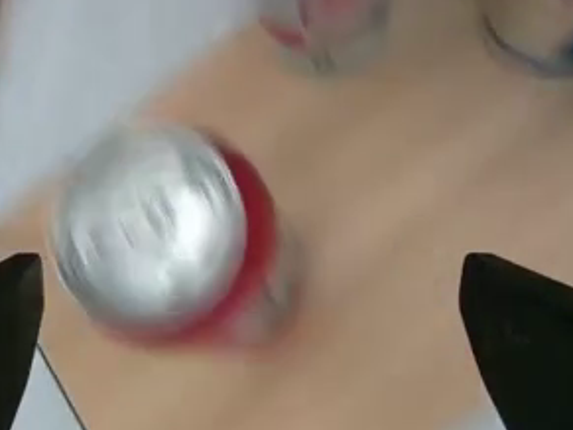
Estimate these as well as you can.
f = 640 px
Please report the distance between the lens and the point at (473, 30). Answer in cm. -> 29 cm.
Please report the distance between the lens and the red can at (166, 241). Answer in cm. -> 16 cm.
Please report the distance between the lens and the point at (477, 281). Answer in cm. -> 11 cm.
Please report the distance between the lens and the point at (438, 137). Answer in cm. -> 28 cm.
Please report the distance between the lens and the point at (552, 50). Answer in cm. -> 26 cm.
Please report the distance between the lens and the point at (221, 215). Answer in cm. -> 16 cm.
